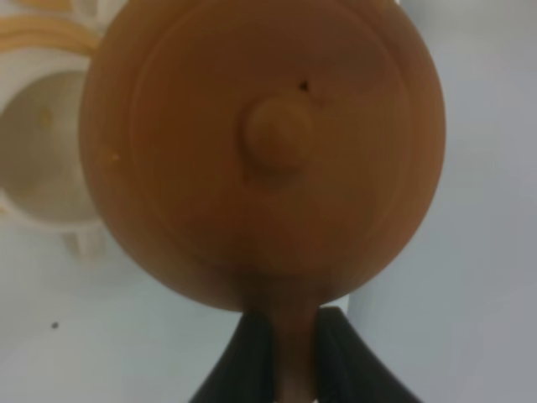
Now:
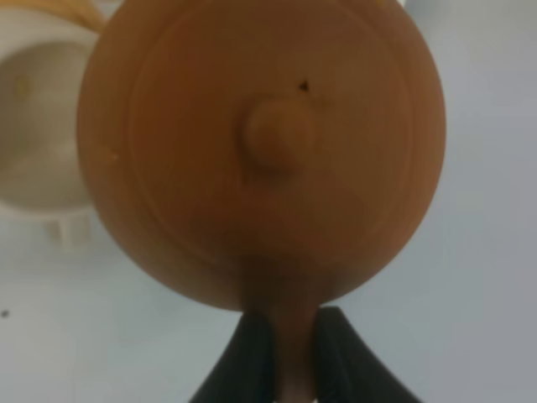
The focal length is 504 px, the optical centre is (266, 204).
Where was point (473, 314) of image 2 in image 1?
[504, 297]
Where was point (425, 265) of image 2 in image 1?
[451, 253]
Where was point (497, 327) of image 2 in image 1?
[529, 308]
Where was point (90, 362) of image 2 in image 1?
[135, 366]
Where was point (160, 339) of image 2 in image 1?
[199, 343]
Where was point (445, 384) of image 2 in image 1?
[484, 371]
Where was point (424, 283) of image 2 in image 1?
[452, 271]
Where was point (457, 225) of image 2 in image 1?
[477, 210]
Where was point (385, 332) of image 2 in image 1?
[419, 324]
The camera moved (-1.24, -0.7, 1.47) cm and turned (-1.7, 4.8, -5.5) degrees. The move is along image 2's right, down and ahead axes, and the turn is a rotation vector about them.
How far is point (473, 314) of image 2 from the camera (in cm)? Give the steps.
Match in image 1: (504, 297)
Lens distortion: small
Corrected for the turn = (504, 297) rotated by (1.7, -4.8, 5.5) degrees = (444, 298)
Parallax in x = 444 − 473 = -29 px
Pixels from centre = 444 − 266 = 178 px
Depth = (focal length × move right − pixels from centre × move ahead) / parallax = (504 × (-1.24) − 178 × 1.47) / (-29) = (-624.96 − 261.66) / (-29) = -886.62 / (-29) = 30.6 cm
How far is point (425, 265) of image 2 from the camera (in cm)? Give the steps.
Match in image 1: (451, 253)
Lens distortion: small
Corrected for the turn = (451, 253) rotated by (1.7, -4.8, 5.5) degrees = (399, 252)
Parallax in x = 399 − 425 = -26 px
Pixels from centre = 399 − 266 = 133 px
Depth = (focal length × move right − pixels from centre × move ahead) / parallax = (504 × (-1.24) − 133 × 1.47) / (-26) = (-624.96 − 195.51) / (-26) = -820.47 / (-26) = 31.6 cm
